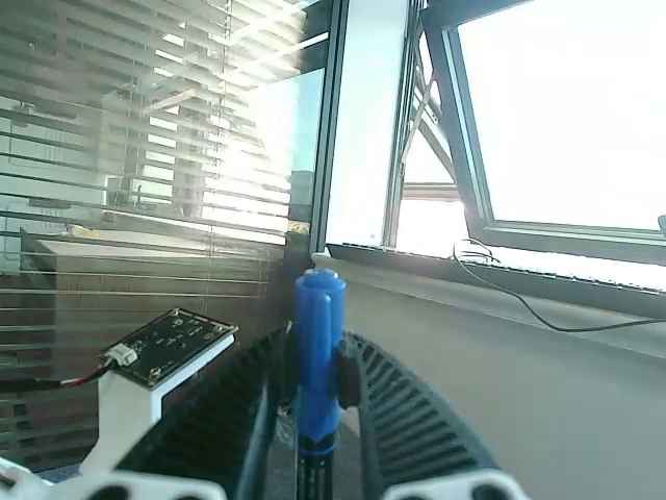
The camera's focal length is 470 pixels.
Q: Q: distance between the spot at x=478, y=420 and the spot at x=414, y=118, in centimetres?
A: approximately 60.1 cm
Q: Distance of the spot at x=281, y=83 relative to the spot at x=569, y=223, in centimetres?
A: approximately 57.2 cm
Q: i need the depth for the spot at x=569, y=223
In centimetres, please.
A: approximately 86.9 cm
